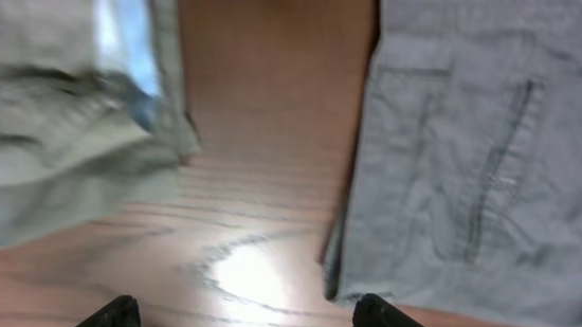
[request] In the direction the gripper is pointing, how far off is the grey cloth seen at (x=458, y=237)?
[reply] Approx. 148 mm
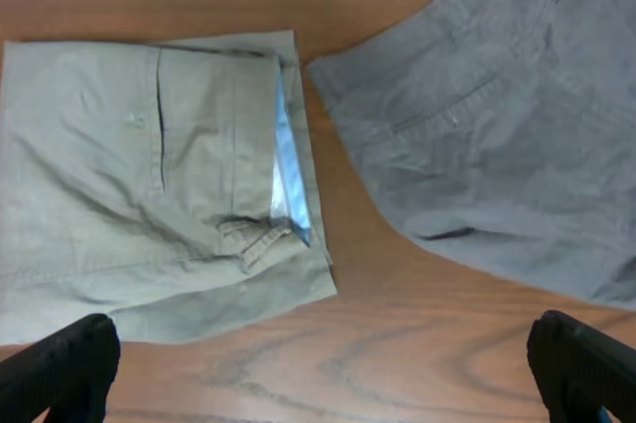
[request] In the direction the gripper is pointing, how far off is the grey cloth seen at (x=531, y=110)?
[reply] Approx. 365 mm
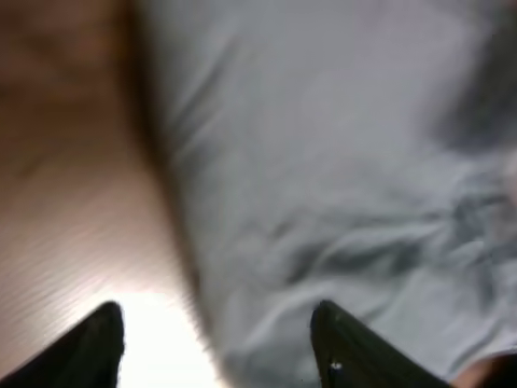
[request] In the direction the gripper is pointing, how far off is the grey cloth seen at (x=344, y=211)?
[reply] Approx. 142 mm
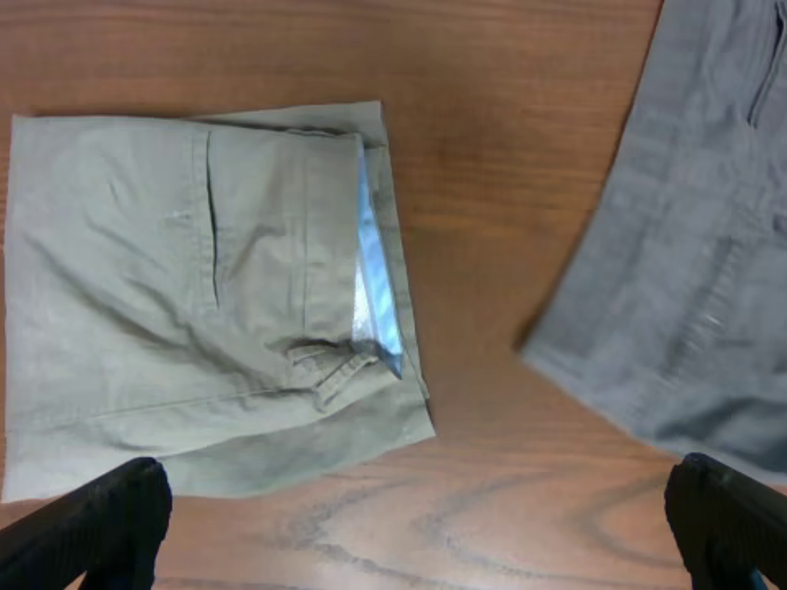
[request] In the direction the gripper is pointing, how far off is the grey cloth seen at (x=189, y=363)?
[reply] Approx. 229 mm
